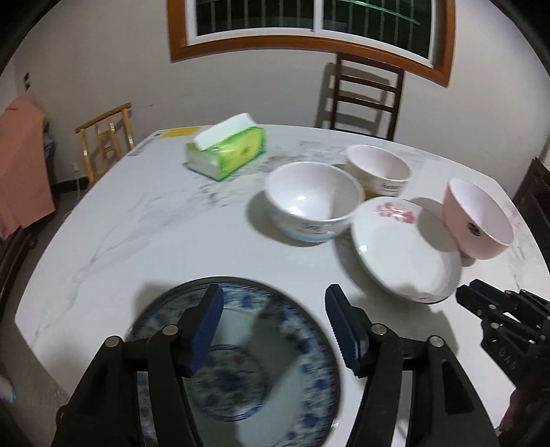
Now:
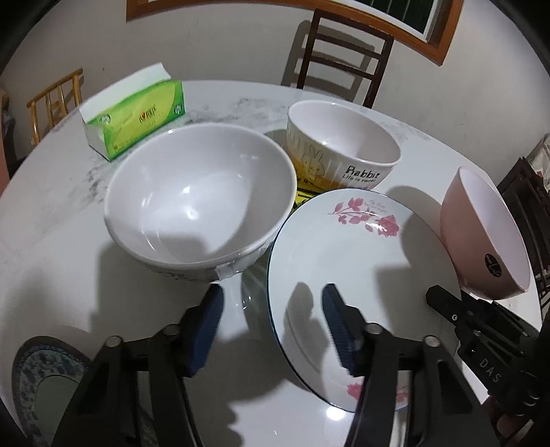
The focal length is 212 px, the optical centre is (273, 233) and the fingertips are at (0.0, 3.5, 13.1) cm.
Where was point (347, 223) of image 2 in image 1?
[384, 216]
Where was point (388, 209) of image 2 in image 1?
[407, 207]
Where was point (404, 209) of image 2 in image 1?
[417, 207]
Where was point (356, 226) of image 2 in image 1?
[389, 217]
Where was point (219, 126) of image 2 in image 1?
[315, 164]
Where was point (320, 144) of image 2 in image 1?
[366, 172]
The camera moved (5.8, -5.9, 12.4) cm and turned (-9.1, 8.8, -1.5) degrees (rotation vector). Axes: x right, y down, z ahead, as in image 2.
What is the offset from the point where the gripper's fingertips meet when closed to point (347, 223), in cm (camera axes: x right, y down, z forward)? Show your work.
Match in image 1: (384, 216)
Lens distortion: significant, but it mostly cancels in the depth
With the camera's turn undone = (384, 216) rotated by (9.1, -8.8, 1.5) degrees = (348, 186)
Parallax in y = 186 − 223 = -37 px
Pixels from centre = 186 − 233 = -47 px
Depth = (focal length × move down − pixels from centre × move ahead) ÷ parallax = (212 × (-5.9) − (-47) × 12.4) ÷ (-37) = (-1250.8 − (-582.8)) ÷ (-37) = -668 ÷ (-37) = 18.1 cm
Right of the camera ≈ 6.5 cm
Down from the camera ≈ -0.9 cm
From the fingertips = (right, down, depth) − fingertips = (6.5, -0.9, 18.1) − (0.0, 3.5, 13.1) = (6.5, -4.4, 5.0) cm
If I closed now, would that point be between the fingertips? no
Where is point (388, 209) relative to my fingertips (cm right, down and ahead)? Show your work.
Match in image 1: (407, 207)
Lens distortion: significant, but it mostly cancels in the depth
With the camera's turn undone = (407, 207) rotated by (9.1, -8.8, 1.5) degrees = (369, 178)
Parallax in y = 178 − 209 = -31 px
Pixels from centre = 178 − 233 = -55 px
Depth = (focal length × move down − pixels from centre × move ahead) ÷ parallax = (212 × (-5.9) − (-55) × 12.4) ÷ (-31) = (-1250.8 − (-682)) ÷ (-31) = -568.8 ÷ (-31) = 18.3 cm
Right of the camera ≈ 11.1 cm
Down from the camera ≈ -2.4 cm
From the fingertips = (right, down, depth) − fingertips = (11.1, -2.4, 18.3) − (0.0, 3.5, 13.1) = (11.1, -5.9, 5.2) cm
If I closed now, would that point be between the fingertips? no
